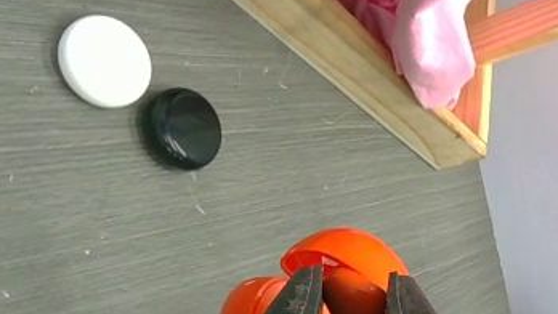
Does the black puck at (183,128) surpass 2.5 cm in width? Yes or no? Yes
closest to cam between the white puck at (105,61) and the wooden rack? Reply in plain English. Of the white puck at (105,61) and the wooden rack, the one in front from the camera's view is the white puck.
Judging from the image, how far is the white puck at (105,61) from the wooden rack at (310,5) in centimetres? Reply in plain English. Measured point to point, the white puck at (105,61) and the wooden rack are 15.3 cm apart.
